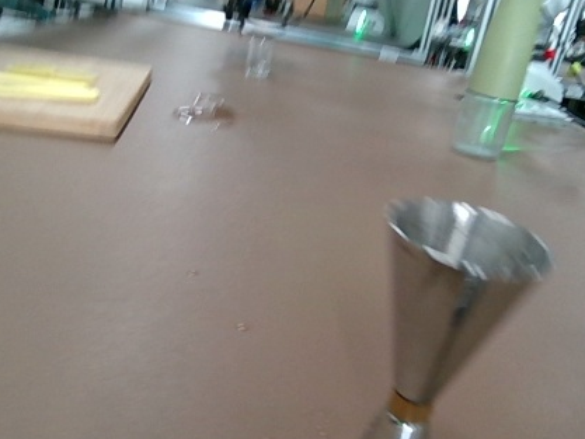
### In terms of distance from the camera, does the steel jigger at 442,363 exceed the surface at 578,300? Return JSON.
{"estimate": false}

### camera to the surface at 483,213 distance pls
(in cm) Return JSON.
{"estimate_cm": 16.0}

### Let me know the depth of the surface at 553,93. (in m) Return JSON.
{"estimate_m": 1.176}

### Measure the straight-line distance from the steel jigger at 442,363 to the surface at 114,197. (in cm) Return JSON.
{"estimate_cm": 32.7}

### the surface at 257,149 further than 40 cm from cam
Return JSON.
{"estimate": true}

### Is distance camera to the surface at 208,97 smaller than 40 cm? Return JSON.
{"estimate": false}

